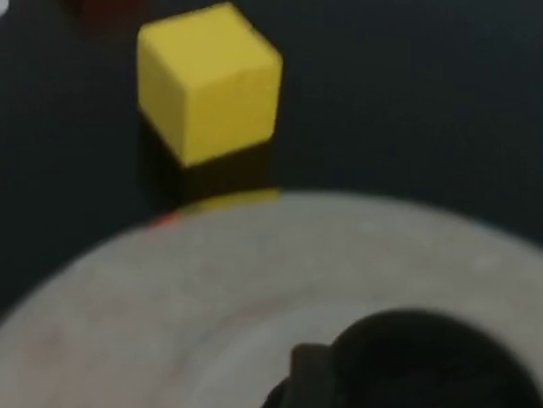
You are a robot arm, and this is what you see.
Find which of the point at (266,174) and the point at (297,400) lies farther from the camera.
The point at (266,174).
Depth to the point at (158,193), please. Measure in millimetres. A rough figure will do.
309 millimeters.
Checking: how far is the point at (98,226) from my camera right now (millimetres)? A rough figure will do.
296 millimeters.
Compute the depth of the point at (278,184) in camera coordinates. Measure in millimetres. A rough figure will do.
315 millimeters.
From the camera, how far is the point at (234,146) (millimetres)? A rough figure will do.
328 millimeters.
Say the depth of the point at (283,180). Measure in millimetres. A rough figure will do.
317 millimeters.
